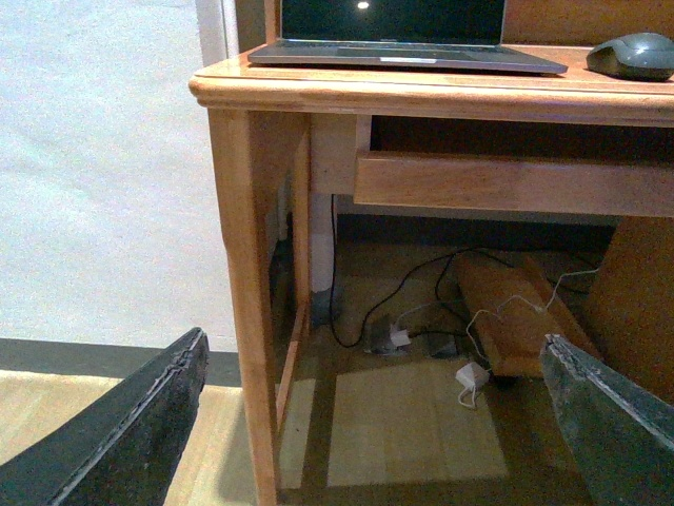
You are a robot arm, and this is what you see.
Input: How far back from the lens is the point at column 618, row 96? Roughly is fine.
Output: It's roughly 33 cm from the lens.
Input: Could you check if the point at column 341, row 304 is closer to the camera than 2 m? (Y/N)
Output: Y
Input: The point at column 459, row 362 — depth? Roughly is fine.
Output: About 109 cm.
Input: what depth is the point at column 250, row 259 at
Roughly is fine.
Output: That's 45 cm.
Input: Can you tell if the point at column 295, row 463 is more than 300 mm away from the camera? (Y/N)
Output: Y
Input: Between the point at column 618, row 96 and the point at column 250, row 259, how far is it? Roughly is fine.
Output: I get 36 cm.
